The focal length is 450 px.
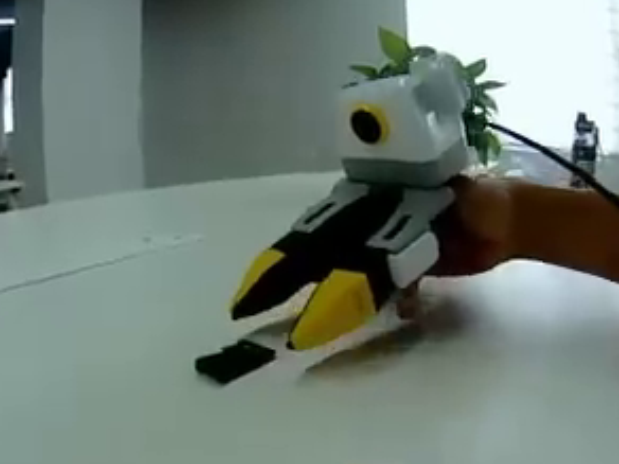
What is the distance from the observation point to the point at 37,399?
6.75 inches

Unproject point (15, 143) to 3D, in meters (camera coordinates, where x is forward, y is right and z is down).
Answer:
(2.210, -1.707, -0.569)

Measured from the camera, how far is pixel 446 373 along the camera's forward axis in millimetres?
214

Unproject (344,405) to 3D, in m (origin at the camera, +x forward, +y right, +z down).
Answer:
(0.187, 0.017, 0.076)

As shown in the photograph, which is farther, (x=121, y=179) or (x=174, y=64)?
(x=174, y=64)

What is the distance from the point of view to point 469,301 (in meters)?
0.32

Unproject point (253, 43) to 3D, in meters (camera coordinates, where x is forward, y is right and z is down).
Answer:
(2.750, -0.339, -1.242)

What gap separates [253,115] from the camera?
2851mm

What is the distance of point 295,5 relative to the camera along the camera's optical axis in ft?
8.34

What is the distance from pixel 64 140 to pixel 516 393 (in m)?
2.38

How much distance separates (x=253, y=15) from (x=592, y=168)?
2.35 m

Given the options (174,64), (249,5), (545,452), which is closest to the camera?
(545,452)

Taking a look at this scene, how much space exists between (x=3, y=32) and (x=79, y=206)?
171.34 inches

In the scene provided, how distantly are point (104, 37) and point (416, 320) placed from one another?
7.968 ft

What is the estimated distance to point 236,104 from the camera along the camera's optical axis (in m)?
2.90

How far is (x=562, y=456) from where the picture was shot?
0.470ft

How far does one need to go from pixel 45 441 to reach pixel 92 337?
104mm

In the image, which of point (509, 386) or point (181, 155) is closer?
point (509, 386)

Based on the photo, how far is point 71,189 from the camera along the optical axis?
6.981 ft

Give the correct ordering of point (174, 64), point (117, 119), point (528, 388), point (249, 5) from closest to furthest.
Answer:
point (528, 388) < point (117, 119) < point (249, 5) < point (174, 64)

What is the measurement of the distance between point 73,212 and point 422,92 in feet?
2.17

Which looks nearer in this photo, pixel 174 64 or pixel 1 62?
pixel 174 64

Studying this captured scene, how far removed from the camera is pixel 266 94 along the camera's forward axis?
2.77 meters
